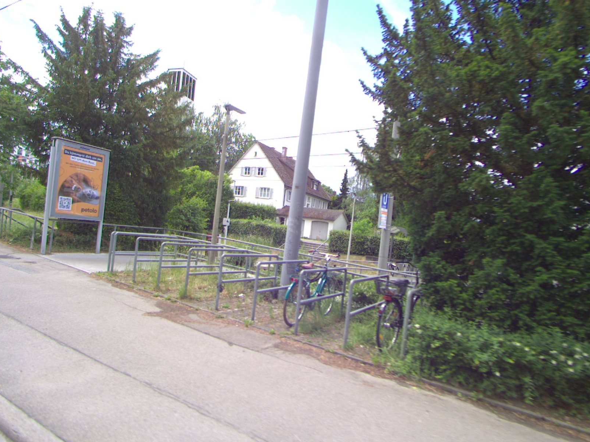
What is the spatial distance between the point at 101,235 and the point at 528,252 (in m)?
10.3

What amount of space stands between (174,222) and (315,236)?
104ft

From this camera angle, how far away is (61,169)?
9300 millimetres

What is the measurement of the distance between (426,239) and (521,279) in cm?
138

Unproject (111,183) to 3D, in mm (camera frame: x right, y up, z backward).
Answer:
(-5636, 1116, -10965)

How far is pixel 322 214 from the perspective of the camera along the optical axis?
44.8m

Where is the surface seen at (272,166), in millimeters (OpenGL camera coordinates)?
(-3083, 7059, -49134)

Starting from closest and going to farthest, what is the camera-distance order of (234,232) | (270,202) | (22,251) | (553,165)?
(553,165), (22,251), (234,232), (270,202)

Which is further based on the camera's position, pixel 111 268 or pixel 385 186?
pixel 111 268

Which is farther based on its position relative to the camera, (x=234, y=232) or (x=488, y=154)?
(x=234, y=232)

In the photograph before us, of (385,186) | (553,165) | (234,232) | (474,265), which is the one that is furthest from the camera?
(234,232)

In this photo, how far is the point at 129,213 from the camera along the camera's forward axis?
37.9 ft

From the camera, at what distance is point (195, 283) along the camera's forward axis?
7.74 meters

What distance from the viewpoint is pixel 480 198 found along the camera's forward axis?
172 inches

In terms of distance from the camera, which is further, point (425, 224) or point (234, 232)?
point (234, 232)

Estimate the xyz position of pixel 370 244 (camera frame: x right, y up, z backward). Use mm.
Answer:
(5275, -1620, -25872)

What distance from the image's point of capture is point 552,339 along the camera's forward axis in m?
3.82

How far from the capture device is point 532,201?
4181 millimetres

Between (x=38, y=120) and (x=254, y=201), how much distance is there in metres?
39.5

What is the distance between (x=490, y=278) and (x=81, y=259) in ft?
30.0

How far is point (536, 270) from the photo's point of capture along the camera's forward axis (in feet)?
14.4

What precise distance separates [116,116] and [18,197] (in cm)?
6496

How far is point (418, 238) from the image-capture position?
16.2ft
